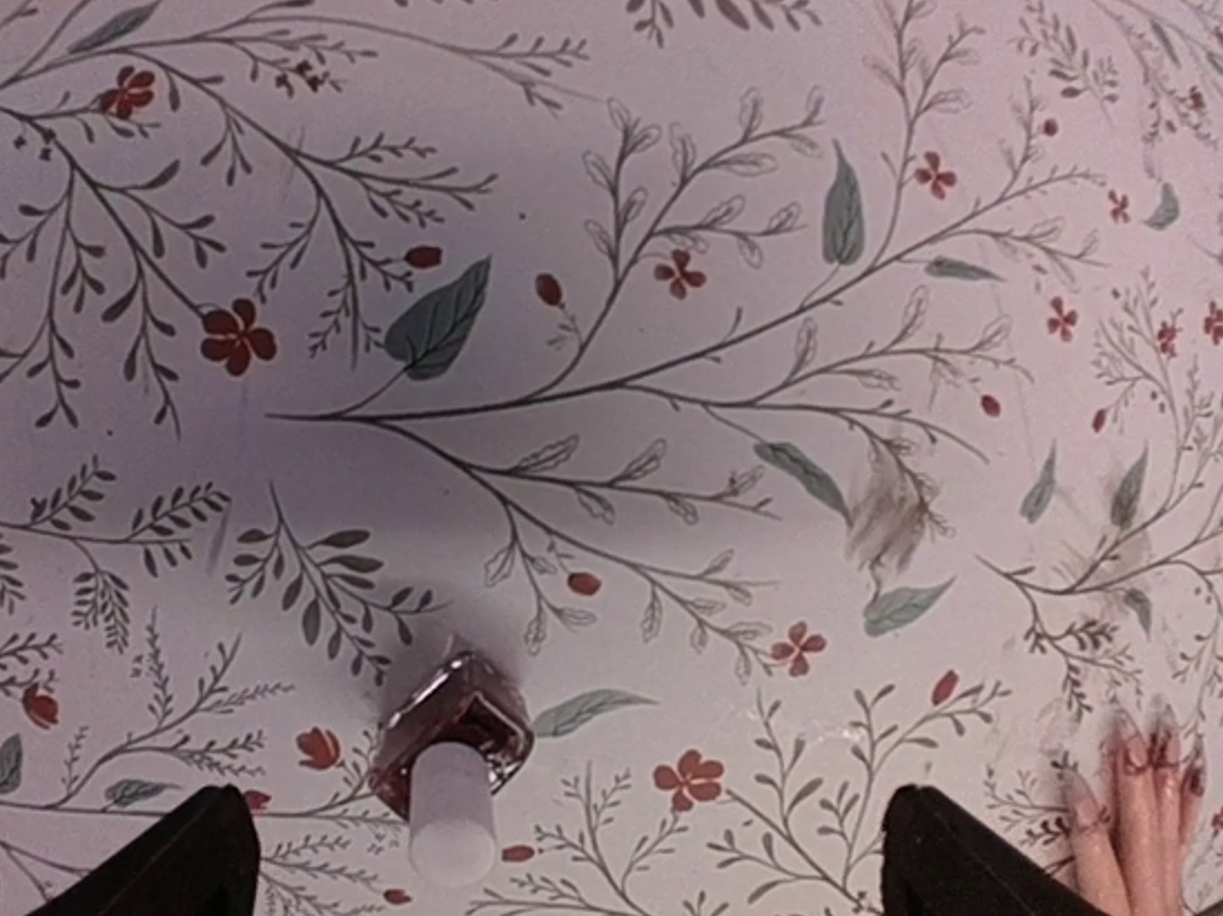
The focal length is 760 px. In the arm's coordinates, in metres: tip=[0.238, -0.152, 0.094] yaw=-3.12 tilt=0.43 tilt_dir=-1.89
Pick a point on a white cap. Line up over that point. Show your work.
White cap: at (451, 790)
Where the gripper would land: (512, 651)
Offset right in the picture ≈ -0.016 m
Offset up in the picture ≈ -0.011 m
Picture right, in the arm's axes = (cos(yaw), sin(yaw)) = (cos(-3.12), sin(-3.12)) = (-1.000, -0.022)
Picture up, in the arm's axes = (-sin(yaw), cos(yaw)) = (0.022, -1.000)
Move = offset right × picture right + offset up × picture up = -0.016 × (-1.000, -0.022) + (-0.011) × (0.022, -1.000) = (0.016, 0.011) m
New position = tip + move = (0.238, -0.152) + (0.016, 0.011) = (0.254, -0.141) m
Length of the move = √(0.016² + 0.011²) = 0.019 m
Lined up before the move (within 0.02 m)? 0.019 < 0.02, so yes
